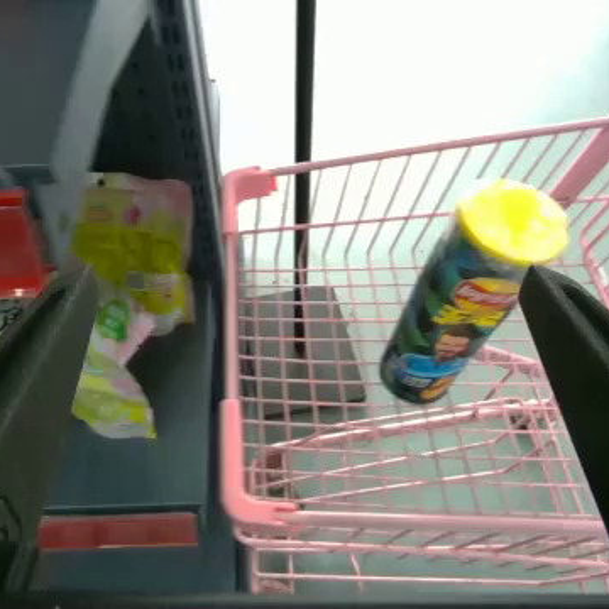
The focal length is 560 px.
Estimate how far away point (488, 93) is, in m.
1.722
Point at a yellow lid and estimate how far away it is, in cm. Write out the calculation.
Position in the image: (513, 220)
Endpoints: (467, 199), (564, 247)
Size in pixels = sqrt((564 - 467)^2 + (247 - 199)^2) = 108 px
Actual size ≈ 5.9 cm
Depth = focal length * actual size / size in pixels = 560 * 5.9 / 108 = 30.6 cm
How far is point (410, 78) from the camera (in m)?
1.792
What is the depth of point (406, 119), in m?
1.667
